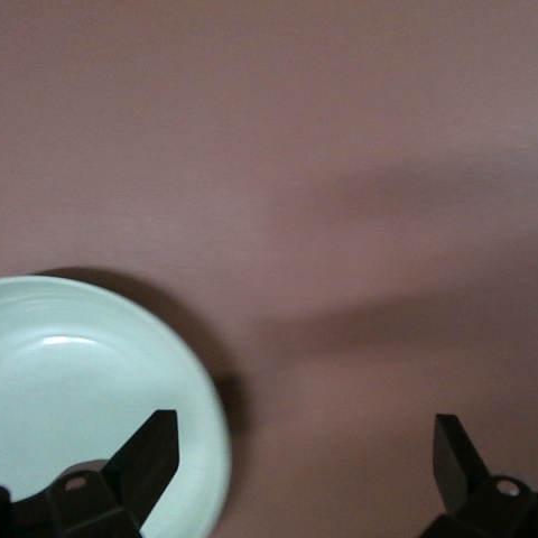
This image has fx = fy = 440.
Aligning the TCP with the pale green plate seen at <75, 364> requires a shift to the left.
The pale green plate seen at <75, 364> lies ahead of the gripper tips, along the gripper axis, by 9 cm.
